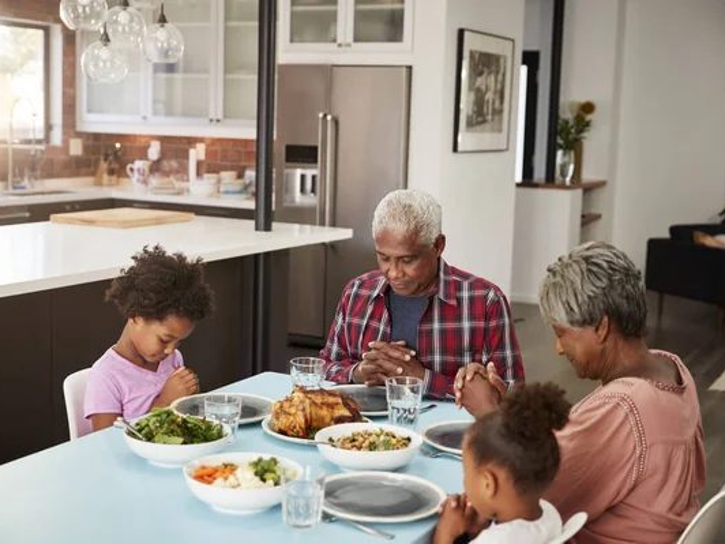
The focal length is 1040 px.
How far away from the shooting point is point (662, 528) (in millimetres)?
2015

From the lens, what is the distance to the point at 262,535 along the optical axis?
1.82 metres

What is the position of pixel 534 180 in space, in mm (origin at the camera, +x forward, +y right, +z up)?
(9359, 1551, 821)

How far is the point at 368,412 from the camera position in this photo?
8.58 ft

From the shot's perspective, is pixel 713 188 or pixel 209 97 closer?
pixel 209 97

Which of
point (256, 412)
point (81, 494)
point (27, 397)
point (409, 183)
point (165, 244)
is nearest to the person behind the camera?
point (81, 494)

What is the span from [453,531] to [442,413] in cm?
84

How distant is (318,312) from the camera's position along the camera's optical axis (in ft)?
22.3

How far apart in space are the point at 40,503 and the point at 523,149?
868cm

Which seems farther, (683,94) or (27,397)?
(683,94)

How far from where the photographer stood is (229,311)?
4.89 m

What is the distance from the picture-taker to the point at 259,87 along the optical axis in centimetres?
492

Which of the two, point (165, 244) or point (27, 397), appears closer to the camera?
point (27, 397)

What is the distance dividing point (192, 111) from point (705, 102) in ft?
16.4

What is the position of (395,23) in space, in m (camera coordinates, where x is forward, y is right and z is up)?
(6.47, 0.21, 1.54)

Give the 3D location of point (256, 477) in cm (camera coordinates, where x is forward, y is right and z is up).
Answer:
(194, -20, -38)

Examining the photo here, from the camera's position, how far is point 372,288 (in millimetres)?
3094

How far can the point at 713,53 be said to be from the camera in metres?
9.76

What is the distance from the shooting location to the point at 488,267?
290 inches

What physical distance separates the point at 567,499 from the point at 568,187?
6.88 metres

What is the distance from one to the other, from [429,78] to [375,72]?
1.12ft

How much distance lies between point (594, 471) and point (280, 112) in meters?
5.06

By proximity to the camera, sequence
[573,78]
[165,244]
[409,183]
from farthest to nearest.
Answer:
[573,78] → [409,183] → [165,244]
